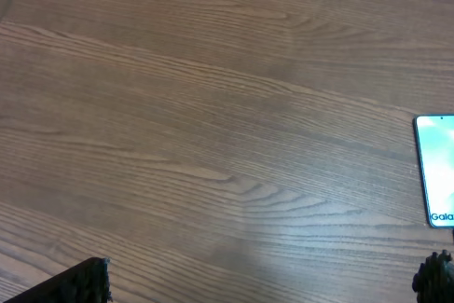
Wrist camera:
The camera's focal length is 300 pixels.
To reach the phone, the hand has to go right.
Relative to the camera, the phone sits at a depth of 402 mm.
